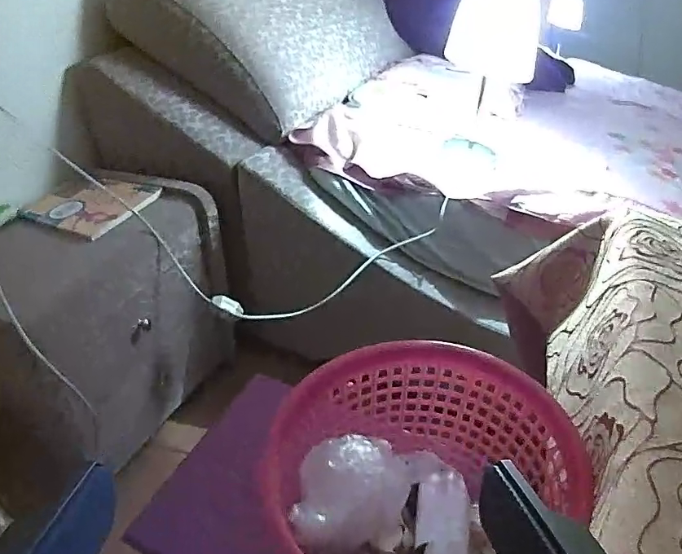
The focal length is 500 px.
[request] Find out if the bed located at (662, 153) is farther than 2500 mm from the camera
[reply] no
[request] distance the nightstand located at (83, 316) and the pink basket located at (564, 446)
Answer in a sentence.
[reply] Between the nightstand located at (83, 316) and the pink basket located at (564, 446), the distance is 67.1 cm.
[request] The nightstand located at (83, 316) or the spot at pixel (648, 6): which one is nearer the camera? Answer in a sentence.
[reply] Comparing how far the nightstand located at (83, 316) and the spot at pixel (648, 6) are from the camera, the nearer is the nightstand located at (83, 316).
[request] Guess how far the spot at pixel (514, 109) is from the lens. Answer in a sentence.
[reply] Relative to the camera, the spot at pixel (514, 109) sits at a depth of 116.0 cm.
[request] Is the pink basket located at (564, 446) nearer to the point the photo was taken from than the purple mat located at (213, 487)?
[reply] yes
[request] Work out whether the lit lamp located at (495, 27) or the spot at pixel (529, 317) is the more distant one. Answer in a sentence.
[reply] Out of the lit lamp located at (495, 27) and the spot at pixel (529, 317), the one further from the camera is the lit lamp located at (495, 27).
